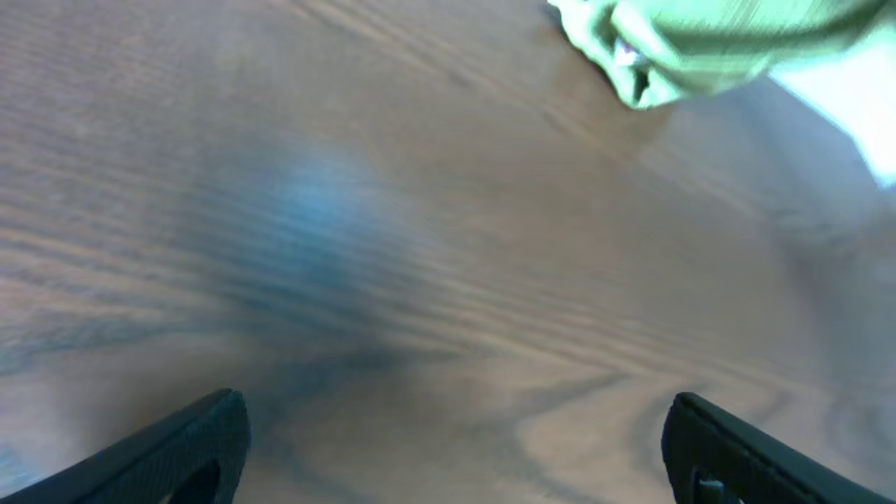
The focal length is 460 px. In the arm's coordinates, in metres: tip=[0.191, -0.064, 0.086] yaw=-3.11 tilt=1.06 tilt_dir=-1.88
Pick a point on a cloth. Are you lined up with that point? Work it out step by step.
Cloth: at (707, 44)
Spot straight below the gripper: (312, 451)
Offset right in the image ≈ 0.229 m
Offset up in the image ≈ 0.292 m
Image right, in the arm's axes = (cos(yaw), sin(yaw)) = (cos(-3.11), sin(-3.11)) = (-1.000, -0.032)
Image up, in the arm's axes = (-sin(yaw), cos(yaw)) = (0.032, -1.000)
Move = offset right * image right + offset up * image up = 0.229 * (-1.000, -0.032) + 0.292 * (0.032, -1.000) = (-0.220, -0.299) m
Target = tip + move = (0.191, -0.064) + (-0.220, -0.299) = (-0.029, -0.363) m
Distance to move = sqrt((-0.220)^2 + (-0.299)^2) = 0.371 m
Lined up (within 0.02 m)? 0.371 >= 0.02, so no
